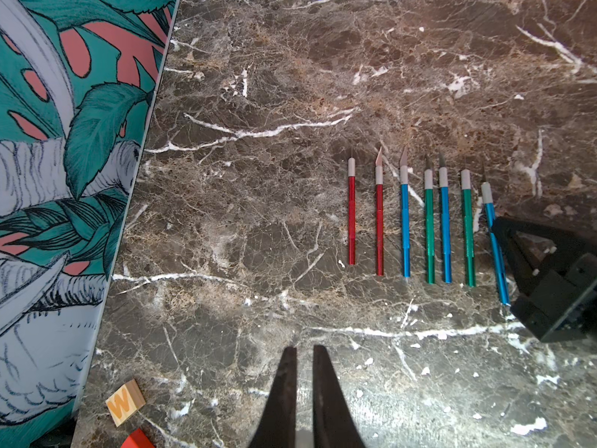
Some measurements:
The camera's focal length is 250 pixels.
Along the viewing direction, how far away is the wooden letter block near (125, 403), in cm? 28.6 cm
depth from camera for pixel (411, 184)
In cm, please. 27.9 cm
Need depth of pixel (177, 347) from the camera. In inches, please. 11.8 in
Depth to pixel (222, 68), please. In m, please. 0.351 m
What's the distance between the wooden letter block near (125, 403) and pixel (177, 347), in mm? 72 mm
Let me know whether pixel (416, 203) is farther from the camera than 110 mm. Yes
